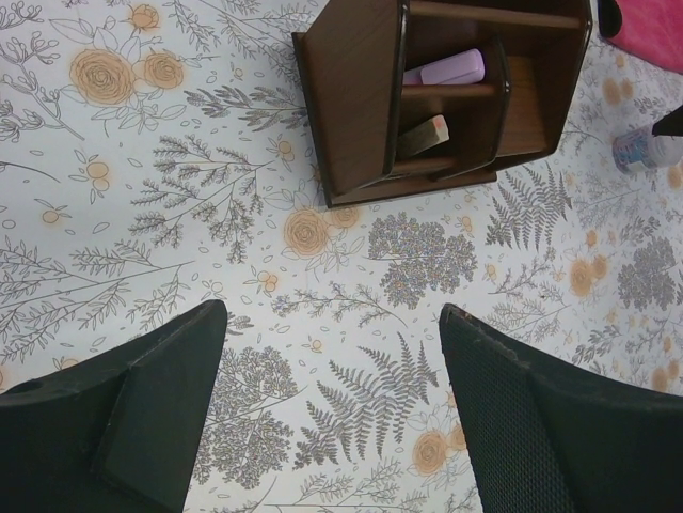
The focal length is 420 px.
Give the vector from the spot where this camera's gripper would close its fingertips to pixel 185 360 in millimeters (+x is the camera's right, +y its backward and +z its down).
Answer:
(-38, 38, 9)

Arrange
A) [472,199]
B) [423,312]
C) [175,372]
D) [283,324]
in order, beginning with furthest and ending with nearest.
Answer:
[472,199]
[423,312]
[283,324]
[175,372]

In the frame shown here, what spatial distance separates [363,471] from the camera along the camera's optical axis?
1.183 feet

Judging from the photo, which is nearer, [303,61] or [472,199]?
[303,61]

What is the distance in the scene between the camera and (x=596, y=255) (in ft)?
1.723

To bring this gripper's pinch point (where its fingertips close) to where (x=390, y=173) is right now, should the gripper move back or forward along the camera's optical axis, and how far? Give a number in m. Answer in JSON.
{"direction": "forward", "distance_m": 0.133}

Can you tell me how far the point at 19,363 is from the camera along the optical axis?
0.843ft

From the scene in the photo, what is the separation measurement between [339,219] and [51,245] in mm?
213

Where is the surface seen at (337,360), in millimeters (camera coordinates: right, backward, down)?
(4, -355, 85)

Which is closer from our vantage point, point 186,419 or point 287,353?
point 186,419

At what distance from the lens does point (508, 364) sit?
0.089 m

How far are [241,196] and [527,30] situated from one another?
24.5cm

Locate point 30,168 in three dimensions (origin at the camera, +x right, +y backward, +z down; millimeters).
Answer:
(-194, -265, -59)

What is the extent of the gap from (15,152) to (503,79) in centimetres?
33.2

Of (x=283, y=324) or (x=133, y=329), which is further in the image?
(x=283, y=324)

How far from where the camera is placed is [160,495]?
0.316ft

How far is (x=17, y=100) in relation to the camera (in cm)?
26.4

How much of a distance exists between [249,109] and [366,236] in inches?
5.70

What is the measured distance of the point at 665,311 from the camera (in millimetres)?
594

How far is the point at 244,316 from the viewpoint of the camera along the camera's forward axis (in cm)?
32.2

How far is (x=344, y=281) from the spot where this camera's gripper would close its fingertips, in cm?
21.3

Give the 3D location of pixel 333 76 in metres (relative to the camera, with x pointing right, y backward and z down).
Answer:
(0.000, -0.308, -0.136)

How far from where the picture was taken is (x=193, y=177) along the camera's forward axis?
310 millimetres

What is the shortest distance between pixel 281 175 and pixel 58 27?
7.01 inches

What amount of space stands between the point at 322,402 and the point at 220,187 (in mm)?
192

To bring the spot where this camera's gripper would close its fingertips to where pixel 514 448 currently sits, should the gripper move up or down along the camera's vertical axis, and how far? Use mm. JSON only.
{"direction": "down", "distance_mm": 21}

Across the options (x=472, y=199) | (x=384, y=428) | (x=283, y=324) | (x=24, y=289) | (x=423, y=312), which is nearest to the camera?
(x=24, y=289)
